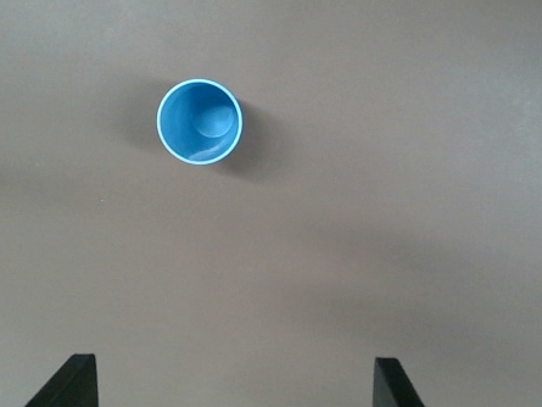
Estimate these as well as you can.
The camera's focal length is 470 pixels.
The cup seen at x=201, y=121 is at a depth of 53.6cm.
In camera coordinates, the spot at x=395, y=166 has a depth of 54.9cm.
The spot at x=155, y=352 is at a depth of 60.3cm.
The spot at x=423, y=385 is farther from the camera than the spot at x=356, y=18 by 10.2cm.
The spot at x=207, y=293 is at a depth of 58.4cm.
The z-distance from the camera to the spot at x=146, y=272 is 57.8cm.
